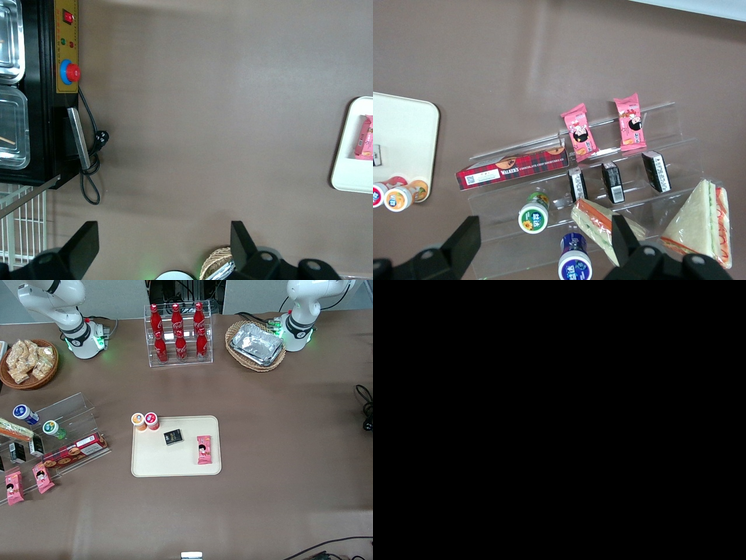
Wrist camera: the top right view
### Work out how the tool tip must move in its own frame to touch the sandwich at 600,224. (in millimeters) Format: JSON Count left and up and forward as positive.
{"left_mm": -75, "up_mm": -118, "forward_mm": 212}

### What left/right and up/down correction puts the blue-capped cup at 575,265 dead ahead of the jaws? (in millimeters) Format: JSON Positive means left and up.
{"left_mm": -30, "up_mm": -172}

